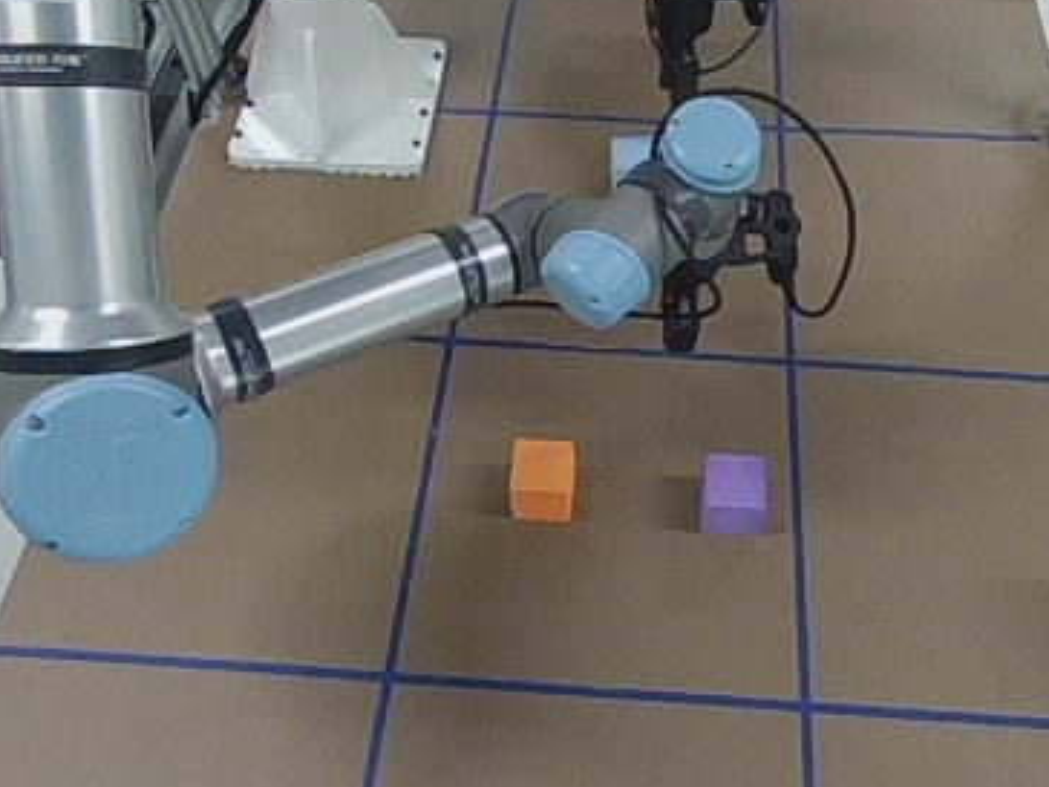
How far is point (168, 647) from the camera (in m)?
1.03
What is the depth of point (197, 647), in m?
1.03
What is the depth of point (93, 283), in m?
0.60
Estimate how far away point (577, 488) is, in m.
1.13
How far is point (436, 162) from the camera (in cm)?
141.7
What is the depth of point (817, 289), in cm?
130.3
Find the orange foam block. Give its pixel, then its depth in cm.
(543, 474), 107.4 cm
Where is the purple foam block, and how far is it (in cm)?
(736, 482), 107.3 cm
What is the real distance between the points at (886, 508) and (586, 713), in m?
0.38
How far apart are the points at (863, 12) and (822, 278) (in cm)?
54.2
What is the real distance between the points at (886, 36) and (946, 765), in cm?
105.7
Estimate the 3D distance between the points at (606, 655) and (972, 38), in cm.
109.2
